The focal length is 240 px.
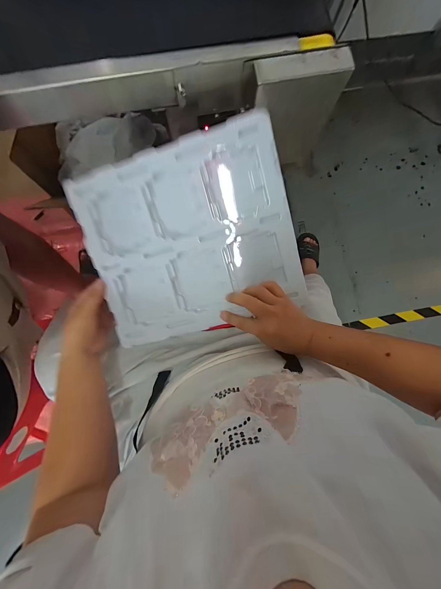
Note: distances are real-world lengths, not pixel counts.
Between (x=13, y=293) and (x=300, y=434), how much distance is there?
0.610 meters

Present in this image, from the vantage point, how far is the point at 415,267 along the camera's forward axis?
1.138 meters

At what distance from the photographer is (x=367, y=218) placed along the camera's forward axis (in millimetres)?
1105

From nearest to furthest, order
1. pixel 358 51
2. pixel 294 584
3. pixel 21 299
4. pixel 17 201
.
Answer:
pixel 294 584, pixel 21 299, pixel 358 51, pixel 17 201

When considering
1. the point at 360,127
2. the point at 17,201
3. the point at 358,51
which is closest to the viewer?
the point at 358,51

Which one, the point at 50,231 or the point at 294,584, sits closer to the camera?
the point at 294,584

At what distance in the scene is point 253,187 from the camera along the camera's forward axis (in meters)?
0.337

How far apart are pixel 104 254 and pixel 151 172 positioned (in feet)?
0.477

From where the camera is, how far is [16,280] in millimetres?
536

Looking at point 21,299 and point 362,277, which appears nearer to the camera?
point 21,299

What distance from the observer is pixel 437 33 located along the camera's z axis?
1.088 m

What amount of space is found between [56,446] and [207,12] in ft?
3.321

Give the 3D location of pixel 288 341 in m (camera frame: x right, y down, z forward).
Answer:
(0.094, 0.065, 0.328)

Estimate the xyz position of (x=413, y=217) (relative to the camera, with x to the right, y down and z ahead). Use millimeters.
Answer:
(916, -366, 1126)

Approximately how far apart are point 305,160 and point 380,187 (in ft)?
1.237

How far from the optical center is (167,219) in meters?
0.363

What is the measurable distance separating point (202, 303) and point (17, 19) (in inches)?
29.97

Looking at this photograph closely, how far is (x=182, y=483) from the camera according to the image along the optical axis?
0.542 feet

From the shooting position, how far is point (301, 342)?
32.8 centimetres

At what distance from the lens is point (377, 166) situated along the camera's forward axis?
111.9 centimetres

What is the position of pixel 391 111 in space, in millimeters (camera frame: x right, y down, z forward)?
(741, -796, 1030)

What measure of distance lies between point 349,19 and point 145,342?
4.615 feet

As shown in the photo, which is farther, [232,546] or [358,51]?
[358,51]
